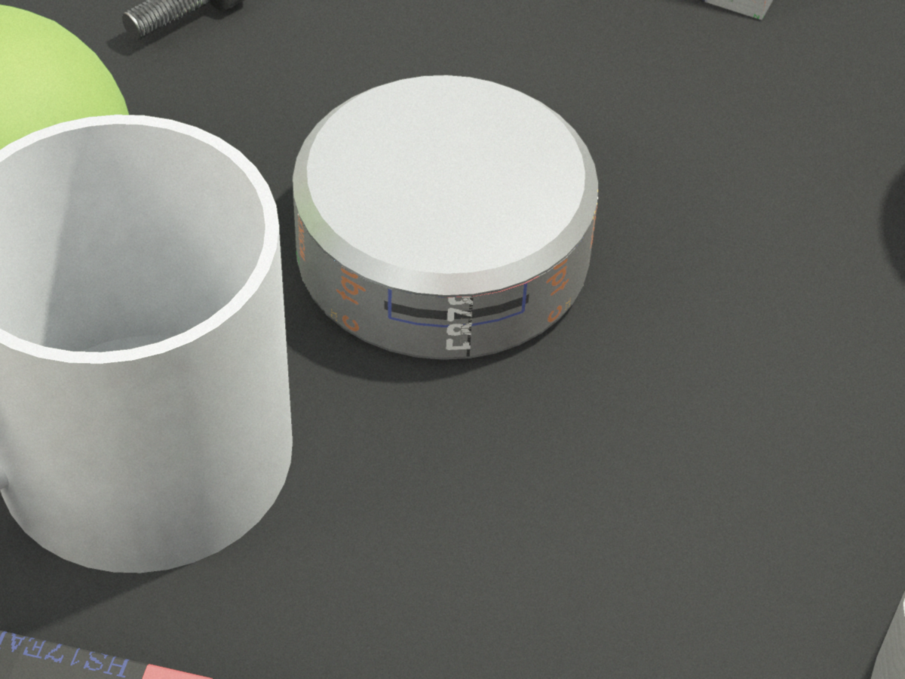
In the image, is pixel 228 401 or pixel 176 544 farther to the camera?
pixel 176 544

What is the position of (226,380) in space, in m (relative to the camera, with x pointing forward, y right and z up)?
(0.413, -0.052, -0.009)

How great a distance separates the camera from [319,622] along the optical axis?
17.57 inches

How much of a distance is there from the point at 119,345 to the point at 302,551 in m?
0.083

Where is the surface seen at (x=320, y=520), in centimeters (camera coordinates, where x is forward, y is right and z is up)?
(46.5, -3.4, -4.7)

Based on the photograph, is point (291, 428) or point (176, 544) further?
point (291, 428)

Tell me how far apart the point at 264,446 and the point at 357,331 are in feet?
0.204

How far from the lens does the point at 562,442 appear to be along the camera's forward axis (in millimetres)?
484

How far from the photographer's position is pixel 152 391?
1.314 ft

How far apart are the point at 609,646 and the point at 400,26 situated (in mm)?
236

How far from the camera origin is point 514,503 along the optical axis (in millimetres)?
471

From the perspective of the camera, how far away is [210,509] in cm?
44.3

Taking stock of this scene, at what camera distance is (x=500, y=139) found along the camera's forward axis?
507 millimetres

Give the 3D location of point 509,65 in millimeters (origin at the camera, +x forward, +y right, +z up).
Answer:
(579, 18, 88)

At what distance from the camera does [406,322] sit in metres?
0.486

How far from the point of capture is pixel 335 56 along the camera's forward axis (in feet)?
1.901

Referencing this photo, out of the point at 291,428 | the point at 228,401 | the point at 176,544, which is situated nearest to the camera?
the point at 228,401

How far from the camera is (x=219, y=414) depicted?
1.376ft

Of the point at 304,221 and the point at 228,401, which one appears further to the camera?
the point at 304,221

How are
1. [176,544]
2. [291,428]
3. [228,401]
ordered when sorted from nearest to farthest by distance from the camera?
[228,401] → [176,544] → [291,428]

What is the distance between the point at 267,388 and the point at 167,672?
0.074 meters

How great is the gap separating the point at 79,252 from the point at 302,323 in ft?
0.232

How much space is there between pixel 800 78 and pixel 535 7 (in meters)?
0.090
